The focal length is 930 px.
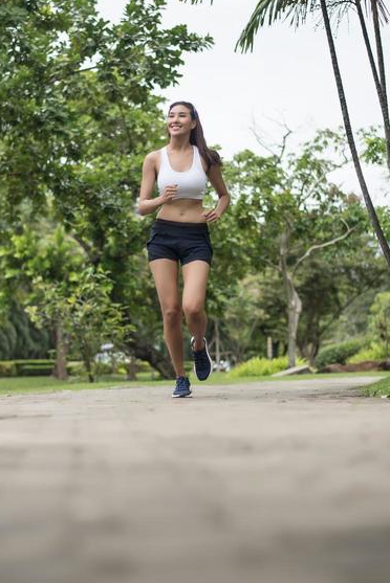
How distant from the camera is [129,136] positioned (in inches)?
854

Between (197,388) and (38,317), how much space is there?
364 inches

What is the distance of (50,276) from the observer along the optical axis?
19.4 meters

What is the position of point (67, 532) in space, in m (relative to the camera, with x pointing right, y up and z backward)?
(-0.17, -0.32, -1.22)

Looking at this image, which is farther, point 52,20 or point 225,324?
point 225,324

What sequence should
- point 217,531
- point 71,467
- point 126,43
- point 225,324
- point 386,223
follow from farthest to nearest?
point 225,324, point 386,223, point 126,43, point 71,467, point 217,531

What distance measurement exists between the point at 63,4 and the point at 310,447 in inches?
468

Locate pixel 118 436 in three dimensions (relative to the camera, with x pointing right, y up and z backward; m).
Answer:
(-0.21, -0.40, -2.55)

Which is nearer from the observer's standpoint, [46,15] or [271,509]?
[271,509]

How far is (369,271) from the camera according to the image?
1518 inches

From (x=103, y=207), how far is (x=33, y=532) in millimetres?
12177

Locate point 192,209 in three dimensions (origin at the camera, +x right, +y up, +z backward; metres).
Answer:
(-0.02, 0.55, -6.20)

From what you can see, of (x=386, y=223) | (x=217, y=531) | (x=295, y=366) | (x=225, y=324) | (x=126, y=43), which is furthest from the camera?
(x=225, y=324)

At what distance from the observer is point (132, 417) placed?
3.47 meters

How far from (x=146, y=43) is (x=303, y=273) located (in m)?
25.8

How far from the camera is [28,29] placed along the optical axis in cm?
1242

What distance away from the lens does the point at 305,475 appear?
168 centimetres

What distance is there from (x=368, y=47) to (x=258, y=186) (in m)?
16.6

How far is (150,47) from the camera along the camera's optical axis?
12.7 metres

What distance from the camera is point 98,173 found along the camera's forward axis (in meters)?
17.2

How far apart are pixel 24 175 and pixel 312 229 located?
15.8 meters

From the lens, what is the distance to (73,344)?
16.9m

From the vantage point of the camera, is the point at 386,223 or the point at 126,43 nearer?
the point at 126,43
